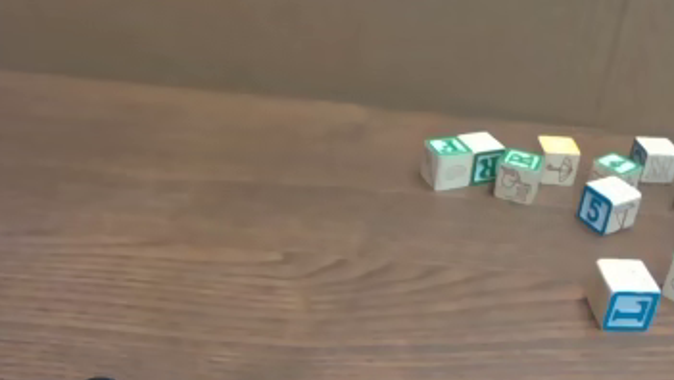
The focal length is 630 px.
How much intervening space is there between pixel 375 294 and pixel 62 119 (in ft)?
1.121

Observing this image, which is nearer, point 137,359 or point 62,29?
point 137,359

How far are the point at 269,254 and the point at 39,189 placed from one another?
0.180 metres

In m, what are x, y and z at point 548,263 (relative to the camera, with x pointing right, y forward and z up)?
(0.141, 0.401, -0.050)

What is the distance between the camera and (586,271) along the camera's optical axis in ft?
1.290

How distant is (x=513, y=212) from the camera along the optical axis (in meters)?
0.456

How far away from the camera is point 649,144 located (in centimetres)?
49.4

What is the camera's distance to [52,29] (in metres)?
0.686

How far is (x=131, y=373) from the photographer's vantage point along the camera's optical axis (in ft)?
1.055

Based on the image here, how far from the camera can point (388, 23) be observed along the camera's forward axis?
23.58 inches

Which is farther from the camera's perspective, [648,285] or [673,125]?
[673,125]

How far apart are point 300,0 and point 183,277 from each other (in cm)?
32.6

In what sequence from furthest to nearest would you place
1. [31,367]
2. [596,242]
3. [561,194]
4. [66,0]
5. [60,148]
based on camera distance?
[66,0], [60,148], [561,194], [596,242], [31,367]

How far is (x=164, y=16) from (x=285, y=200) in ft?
0.956

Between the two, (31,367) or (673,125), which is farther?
(673,125)

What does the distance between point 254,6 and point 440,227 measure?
314 millimetres

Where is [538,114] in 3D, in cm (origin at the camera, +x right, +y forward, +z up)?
(20.4, 60.9, 7.7)

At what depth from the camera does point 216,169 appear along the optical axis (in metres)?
0.500

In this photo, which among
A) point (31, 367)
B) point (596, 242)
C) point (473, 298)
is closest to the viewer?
point (31, 367)

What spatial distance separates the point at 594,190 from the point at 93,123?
41.4 centimetres

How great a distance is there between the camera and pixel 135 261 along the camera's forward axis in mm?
400

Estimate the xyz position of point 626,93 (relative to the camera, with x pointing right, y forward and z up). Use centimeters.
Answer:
(28.5, 57.9, 9.6)

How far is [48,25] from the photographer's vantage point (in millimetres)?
686
